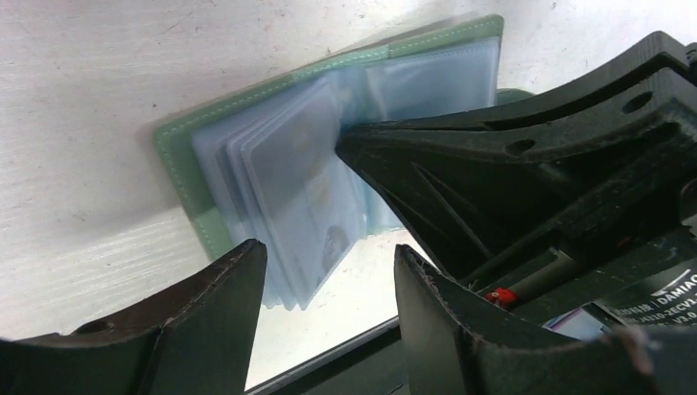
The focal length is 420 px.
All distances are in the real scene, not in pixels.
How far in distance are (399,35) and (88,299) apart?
6.73 inches

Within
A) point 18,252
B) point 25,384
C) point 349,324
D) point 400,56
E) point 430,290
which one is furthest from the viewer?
point 349,324

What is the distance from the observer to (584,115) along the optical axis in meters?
0.13

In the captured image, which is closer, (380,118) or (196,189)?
(196,189)

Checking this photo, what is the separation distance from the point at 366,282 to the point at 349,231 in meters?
0.06

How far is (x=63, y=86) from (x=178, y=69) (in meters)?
0.04

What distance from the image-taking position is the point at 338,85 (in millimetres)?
176

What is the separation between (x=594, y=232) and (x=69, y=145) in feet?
0.57

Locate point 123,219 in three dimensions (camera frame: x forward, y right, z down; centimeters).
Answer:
(15.5, -8.5, 0.8)

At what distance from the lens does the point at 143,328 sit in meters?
0.07

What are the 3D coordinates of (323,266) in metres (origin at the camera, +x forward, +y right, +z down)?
(0.211, -0.013, 0.035)

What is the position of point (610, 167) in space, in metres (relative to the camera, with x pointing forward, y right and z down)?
(0.120, 0.076, -0.009)

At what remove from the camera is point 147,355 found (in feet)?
0.20

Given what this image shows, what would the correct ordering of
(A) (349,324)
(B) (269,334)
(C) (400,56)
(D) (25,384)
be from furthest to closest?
1. (A) (349,324)
2. (B) (269,334)
3. (C) (400,56)
4. (D) (25,384)

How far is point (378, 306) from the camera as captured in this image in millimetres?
285

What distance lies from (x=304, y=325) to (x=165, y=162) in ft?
0.46

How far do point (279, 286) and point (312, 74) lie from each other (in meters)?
0.10

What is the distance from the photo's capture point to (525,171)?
0.454ft

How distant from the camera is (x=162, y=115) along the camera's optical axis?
0.475ft

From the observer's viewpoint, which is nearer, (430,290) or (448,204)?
(430,290)

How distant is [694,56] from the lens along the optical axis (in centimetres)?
12.8

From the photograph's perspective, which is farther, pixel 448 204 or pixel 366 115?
pixel 366 115

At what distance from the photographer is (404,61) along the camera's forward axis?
0.18 meters
